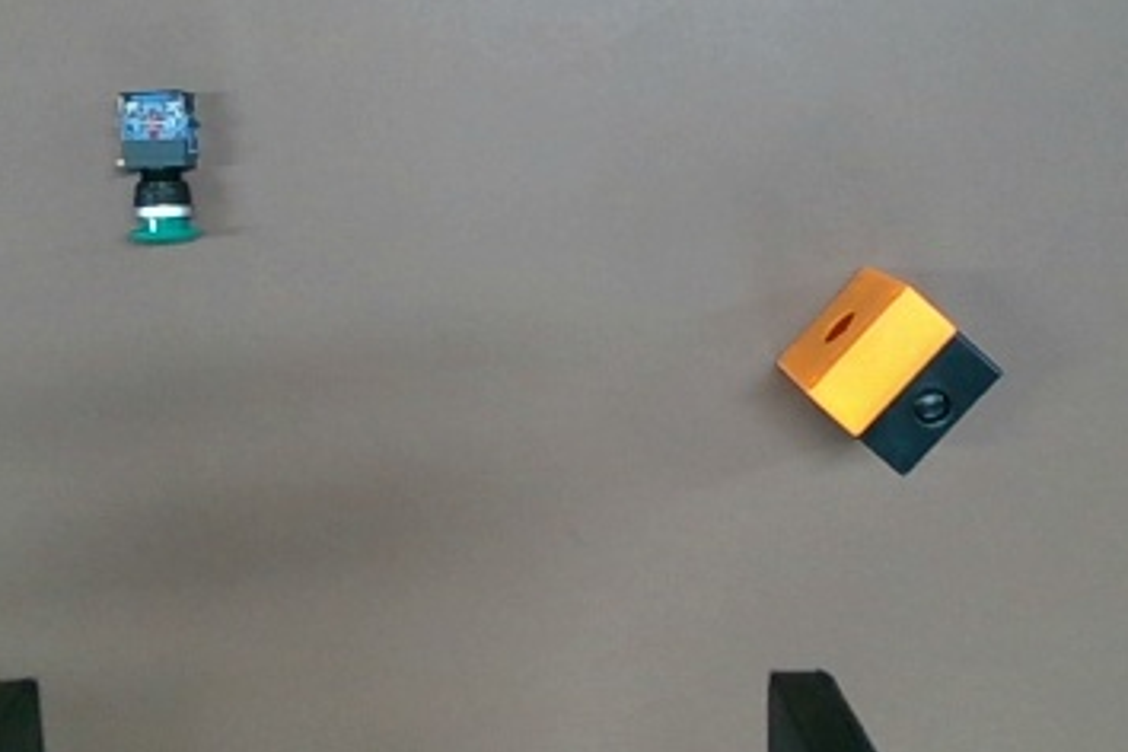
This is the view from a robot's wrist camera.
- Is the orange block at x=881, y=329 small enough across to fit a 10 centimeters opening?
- yes
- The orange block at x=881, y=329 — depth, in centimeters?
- ~59.4 centimeters
